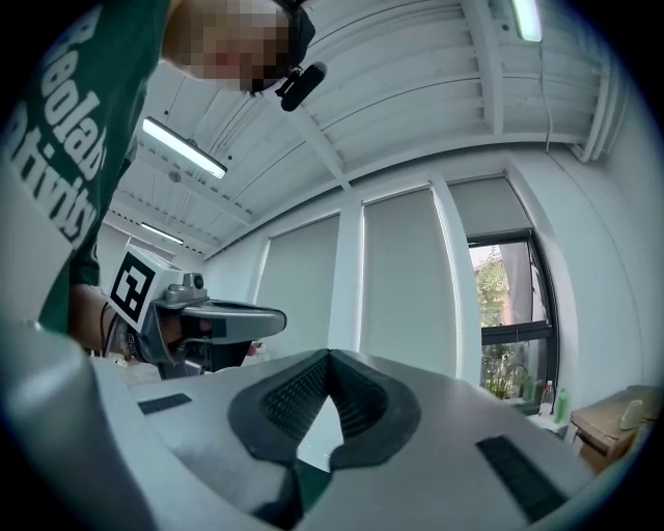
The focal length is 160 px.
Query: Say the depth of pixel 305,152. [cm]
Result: That's 147.4 cm.
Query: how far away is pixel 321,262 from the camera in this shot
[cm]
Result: Close to 176.8 cm.
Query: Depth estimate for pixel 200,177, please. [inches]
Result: Close to 65.5 in.
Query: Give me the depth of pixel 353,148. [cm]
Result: Somewhere near 139.4 cm.
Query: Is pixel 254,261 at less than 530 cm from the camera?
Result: Yes.
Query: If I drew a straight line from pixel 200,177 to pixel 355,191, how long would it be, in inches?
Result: Roughly 86.3 in.
